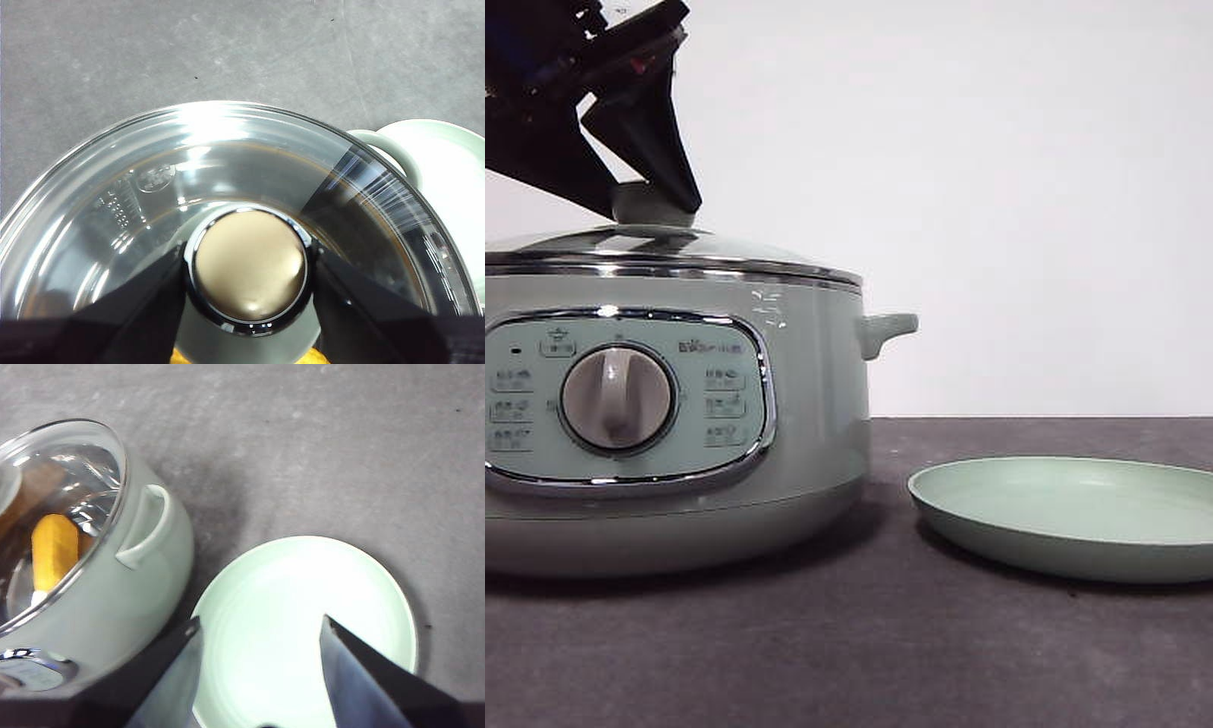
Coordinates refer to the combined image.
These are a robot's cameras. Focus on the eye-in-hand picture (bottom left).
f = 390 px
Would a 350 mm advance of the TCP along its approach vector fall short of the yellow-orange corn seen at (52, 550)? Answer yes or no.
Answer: no
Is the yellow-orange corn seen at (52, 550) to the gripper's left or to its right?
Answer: left
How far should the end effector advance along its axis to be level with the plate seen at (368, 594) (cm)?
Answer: 18.7 cm
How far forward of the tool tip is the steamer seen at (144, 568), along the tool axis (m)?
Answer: 0.191 m
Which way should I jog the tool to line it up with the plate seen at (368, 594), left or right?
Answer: right
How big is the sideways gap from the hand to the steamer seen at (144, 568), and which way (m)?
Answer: 0.101 m left
